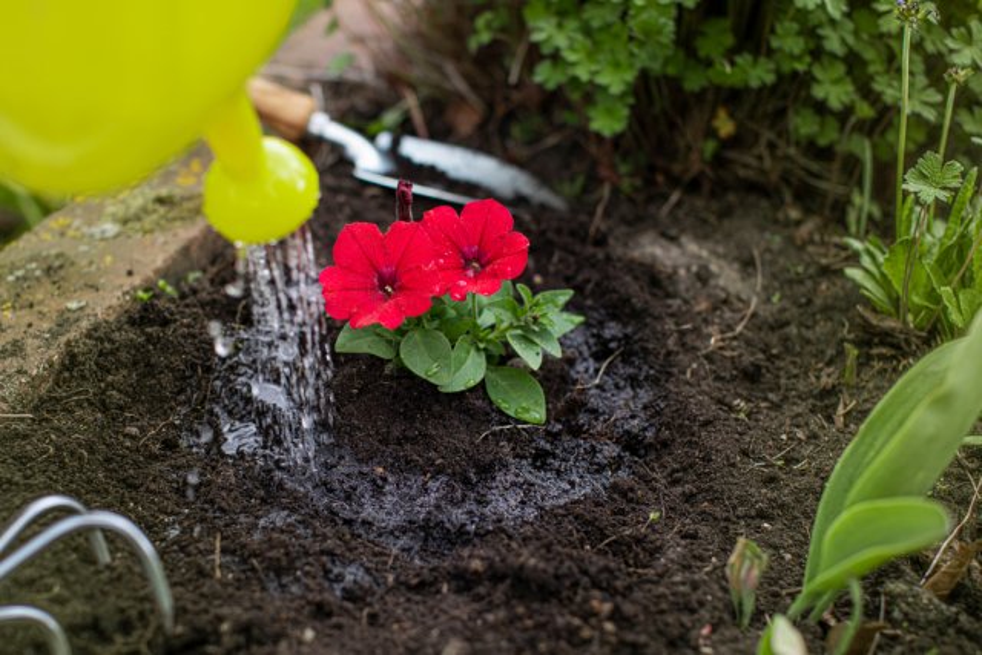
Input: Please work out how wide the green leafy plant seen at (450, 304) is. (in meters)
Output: 0.161m
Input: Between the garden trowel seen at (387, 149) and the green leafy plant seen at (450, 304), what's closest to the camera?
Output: The green leafy plant
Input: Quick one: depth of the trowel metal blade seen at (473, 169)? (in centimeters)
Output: 129.6cm
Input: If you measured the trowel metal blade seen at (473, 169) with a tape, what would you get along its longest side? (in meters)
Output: 0.169m
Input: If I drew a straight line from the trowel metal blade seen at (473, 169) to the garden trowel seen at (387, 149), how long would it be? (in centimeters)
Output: 8.6cm
